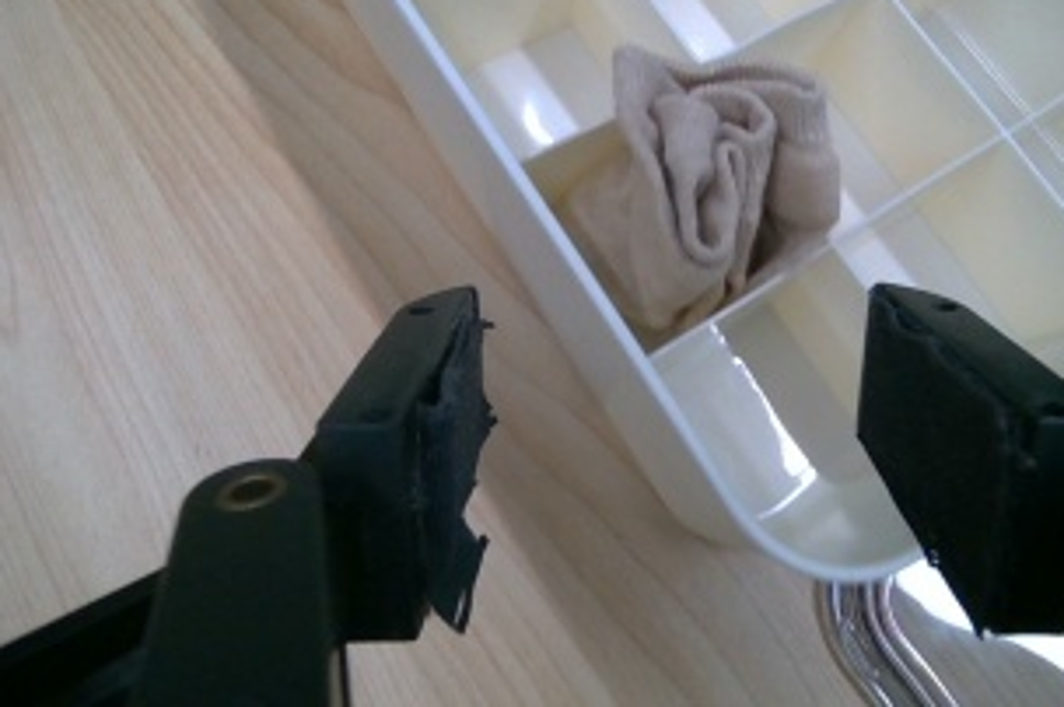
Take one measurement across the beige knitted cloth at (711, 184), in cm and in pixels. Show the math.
True size ≈ 6.4 cm
Edge pixels: (623, 50), (769, 273)
Apparent size = sqrt((769 - 623)^2 + (273 - 50)^2) = 267 px
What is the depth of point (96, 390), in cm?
20.0
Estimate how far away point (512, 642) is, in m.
0.19
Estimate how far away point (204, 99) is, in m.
0.23
